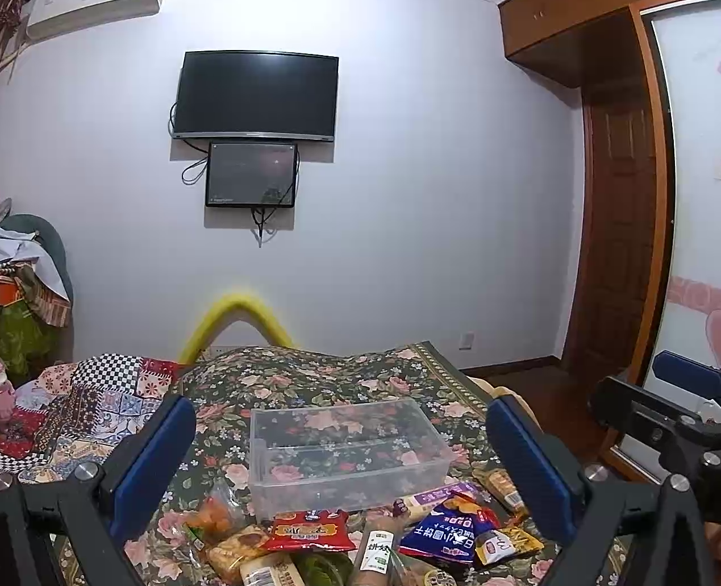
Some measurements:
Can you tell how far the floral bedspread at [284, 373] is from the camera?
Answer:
~29.1 inches
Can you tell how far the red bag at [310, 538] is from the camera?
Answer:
~10.9 inches
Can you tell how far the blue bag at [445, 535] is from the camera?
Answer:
~11.6 inches
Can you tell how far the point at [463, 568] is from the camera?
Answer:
~11.2 inches
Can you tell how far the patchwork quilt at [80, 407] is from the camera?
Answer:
~28.2 inches
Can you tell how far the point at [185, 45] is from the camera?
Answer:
~47.4 inches
